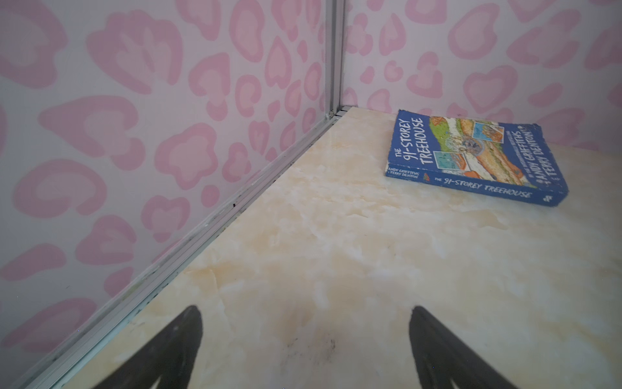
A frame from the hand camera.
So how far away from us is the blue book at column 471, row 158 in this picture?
It's roughly 296mm from the lens.
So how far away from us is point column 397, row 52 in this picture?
It's roughly 434mm from the lens.
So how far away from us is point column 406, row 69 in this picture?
It's roughly 441mm from the lens.
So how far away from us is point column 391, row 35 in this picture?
It's roughly 424mm from the lens.
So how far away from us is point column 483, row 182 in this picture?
It's roughly 271mm from the lens.
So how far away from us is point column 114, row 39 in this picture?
It's roughly 200mm from the lens.
